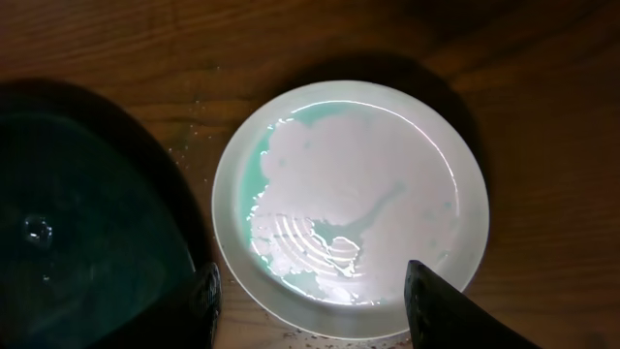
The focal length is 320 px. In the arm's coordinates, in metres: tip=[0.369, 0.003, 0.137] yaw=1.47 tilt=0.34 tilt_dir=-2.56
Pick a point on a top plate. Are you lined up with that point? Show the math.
Top plate: at (350, 192)
Spot straight below the gripper: (349, 190)
Gap right in the picture ≈ 0.001 m
Gap up in the picture ≈ -0.002 m
Picture right, in the arm's axes = (cos(yaw), sin(yaw)) = (cos(1.47), sin(1.47)) = (0.101, 0.995)
Picture up, in the arm's axes = (-sin(yaw), cos(yaw)) = (-0.995, 0.101)
Move = gap right × picture right + gap up × picture up = 0.001 × (0.101, 0.995) + (-0.002) × (-0.995, 0.101) = (0.002, 0.001) m
Target = tip + move = (0.369, 0.003) + (0.002, 0.001) = (0.371, 0.004) m
Distance to move = √(0.002² + 0.001²) = 0.002 m
Lined up (within 0.02 m)? 0.002 < 0.02, so yes
